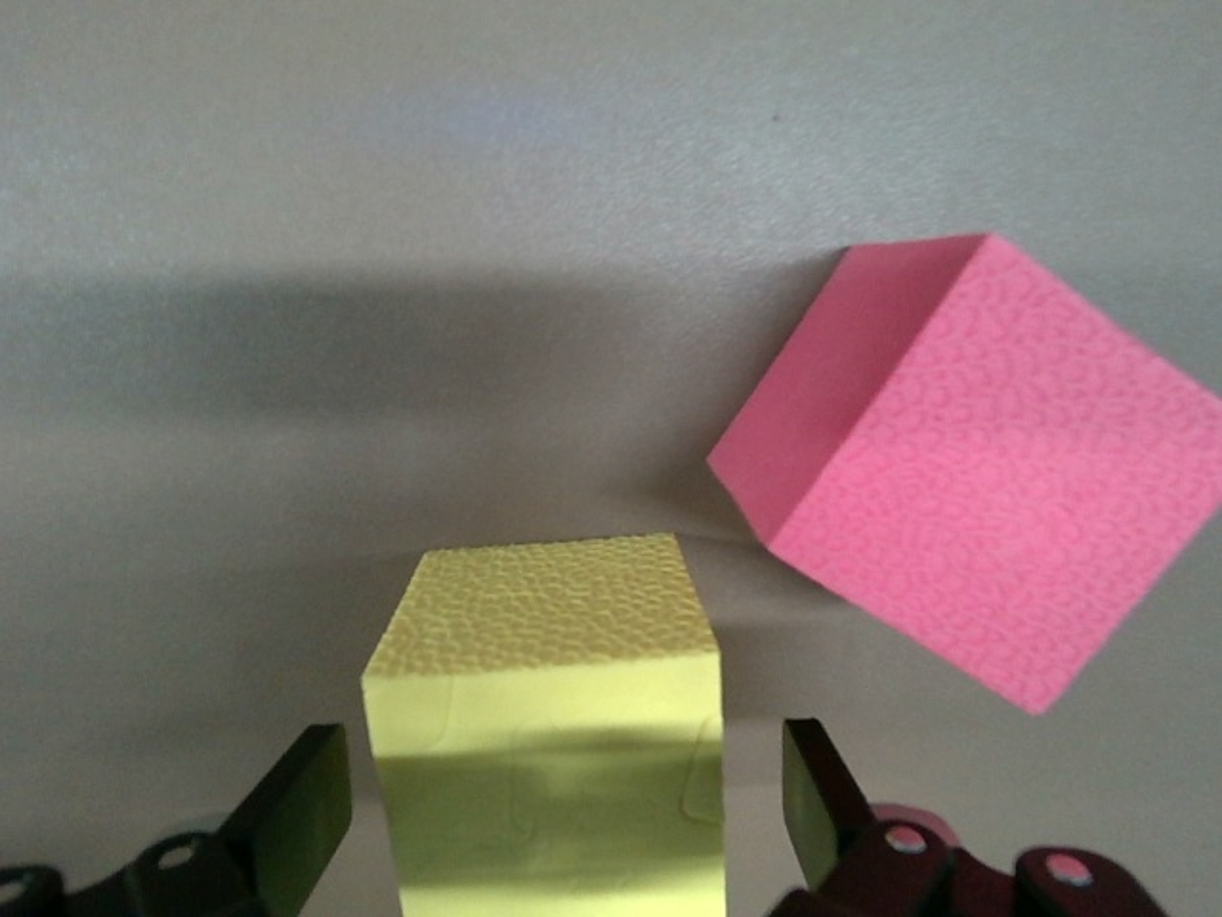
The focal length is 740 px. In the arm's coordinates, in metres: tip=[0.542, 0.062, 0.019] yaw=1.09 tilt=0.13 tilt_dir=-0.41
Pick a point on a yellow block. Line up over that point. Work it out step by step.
Yellow block: pixel (545, 738)
Going straight down, the gripper lands at: (567, 730)
Error right in the image ≈ -0.002 m
Error up in the image ≈ 0.023 m
Image right, in the arm's axes = (cos(yaw), sin(yaw)) = (cos(1.09), sin(1.09)) = (0.462, 0.887)
Image up, in the arm's axes = (-sin(yaw), cos(yaw)) = (-0.887, 0.462)
Move = error right × image right + error up × image up = -0.002 × (0.462, 0.887) + 0.023 × (-0.887, 0.462) = (-0.021, 0.009) m
Goal = tip + move = (0.542, 0.062) + (-0.021, 0.009) = (0.521, 0.071) m
Length of the move = √((-0.021)² + 0.009²) = 0.023 m
Lined up to begin with (within 0.02 m)? 0.023 ≥ 0.02, so no
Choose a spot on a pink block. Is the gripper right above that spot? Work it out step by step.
Pink block: pixel (974, 469)
Going straight down, the gripper lands at: (567, 730)
Error right in the image ≈ 0.067 m
Error up in the image ≈ 0.069 m
Image right, in the arm's axes = (cos(yaw), sin(yaw)) = (cos(1.09), sin(1.09)) = (0.462, 0.887)
Image up, in the arm's axes = (-sin(yaw), cos(yaw)) = (-0.887, 0.462)
Move = error right × image right + error up × image up = 0.067 × (0.462, 0.887) + 0.069 × (-0.887, 0.462) = (-0.030, 0.091) m
Goal = tip + move = (0.542, 0.062) + (-0.030, 0.091) = (0.512, 0.153) m
Length of the move = √((-0.030)² + 0.091²) = 0.096 m
Lined up (within 0.02 m)? 0.096 ≥ 0.02, so no
